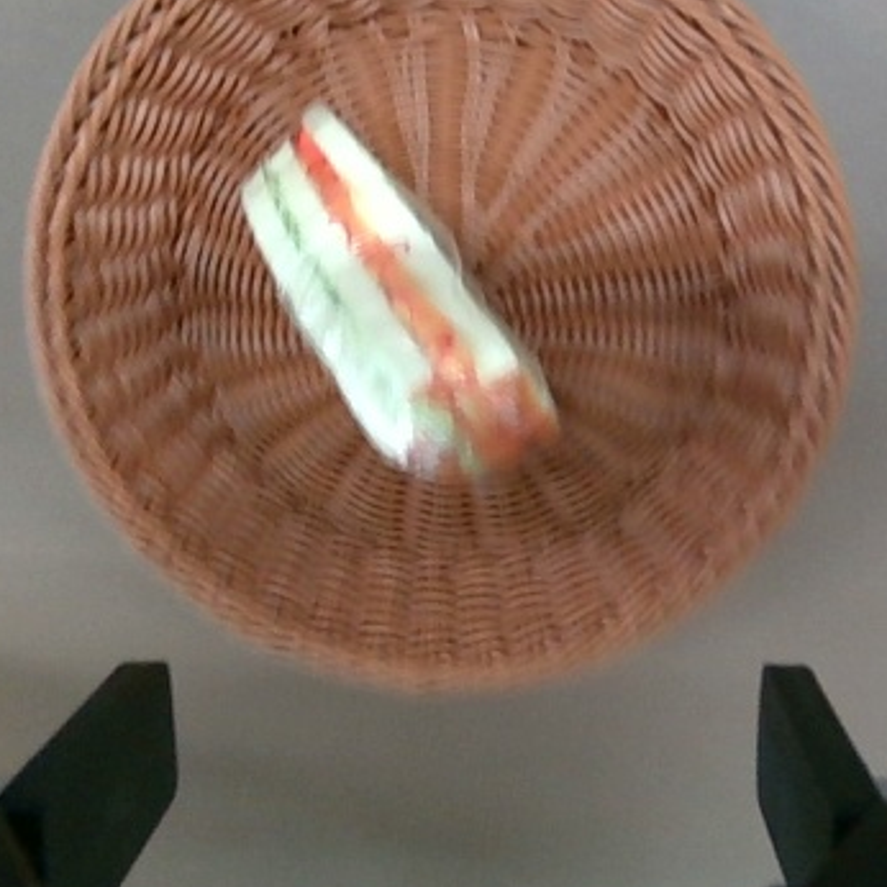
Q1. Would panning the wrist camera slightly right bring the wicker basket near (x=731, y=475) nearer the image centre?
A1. yes

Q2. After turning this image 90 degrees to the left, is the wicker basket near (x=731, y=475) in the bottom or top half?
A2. top

